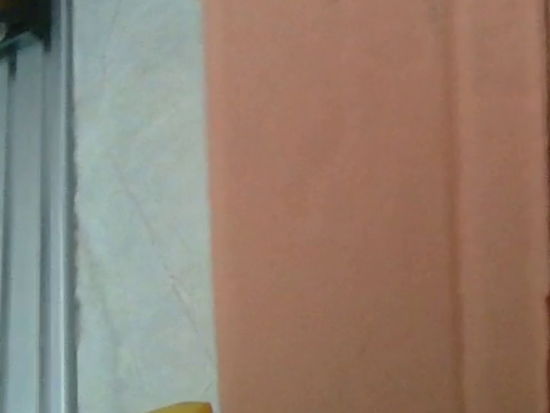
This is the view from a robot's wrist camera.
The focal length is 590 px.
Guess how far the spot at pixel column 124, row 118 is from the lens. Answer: 354 millimeters
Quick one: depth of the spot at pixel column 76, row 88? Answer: 380 millimeters
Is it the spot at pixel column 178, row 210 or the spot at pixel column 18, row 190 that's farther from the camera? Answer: the spot at pixel column 18, row 190
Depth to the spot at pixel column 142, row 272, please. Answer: 318 millimeters
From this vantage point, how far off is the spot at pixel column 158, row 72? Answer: 351 millimeters
